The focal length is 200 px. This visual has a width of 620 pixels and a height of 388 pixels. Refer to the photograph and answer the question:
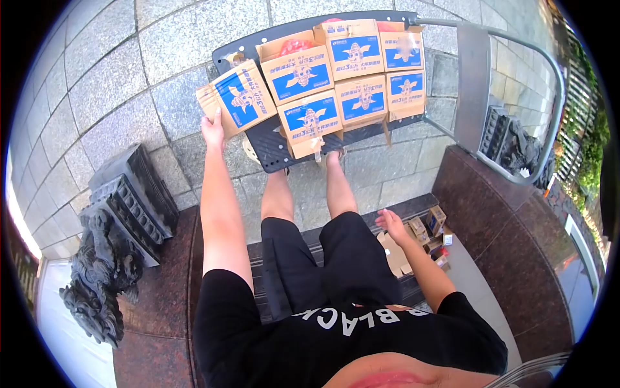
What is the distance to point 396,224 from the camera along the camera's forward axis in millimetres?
581

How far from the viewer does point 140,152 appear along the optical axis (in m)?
0.686

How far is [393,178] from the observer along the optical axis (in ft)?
4.547

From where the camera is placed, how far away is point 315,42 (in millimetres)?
526

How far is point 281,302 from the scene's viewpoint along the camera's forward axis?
0.475 metres

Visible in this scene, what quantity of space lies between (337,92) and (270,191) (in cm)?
44.8

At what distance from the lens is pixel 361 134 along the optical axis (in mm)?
855

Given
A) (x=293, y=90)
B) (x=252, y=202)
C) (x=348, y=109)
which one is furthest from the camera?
(x=252, y=202)

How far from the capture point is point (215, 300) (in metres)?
0.224

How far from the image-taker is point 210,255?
299 mm

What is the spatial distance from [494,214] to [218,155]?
62.94 inches

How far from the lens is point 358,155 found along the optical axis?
1172 mm

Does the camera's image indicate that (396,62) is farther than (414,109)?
No

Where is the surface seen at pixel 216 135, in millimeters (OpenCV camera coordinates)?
(-261, -149, 487)

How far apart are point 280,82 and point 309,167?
63.1cm

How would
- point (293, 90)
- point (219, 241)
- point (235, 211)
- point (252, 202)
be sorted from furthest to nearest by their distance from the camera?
point (252, 202)
point (293, 90)
point (235, 211)
point (219, 241)

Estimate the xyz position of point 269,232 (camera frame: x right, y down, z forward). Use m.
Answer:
(-0.133, 0.129, 0.604)

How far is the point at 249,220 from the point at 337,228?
78.2cm

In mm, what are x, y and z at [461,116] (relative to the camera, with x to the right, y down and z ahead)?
(560, -279, 554)

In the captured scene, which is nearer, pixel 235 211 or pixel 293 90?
pixel 235 211

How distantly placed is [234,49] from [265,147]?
0.409 m

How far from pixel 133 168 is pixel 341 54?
943mm

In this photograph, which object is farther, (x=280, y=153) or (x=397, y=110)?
(x=280, y=153)
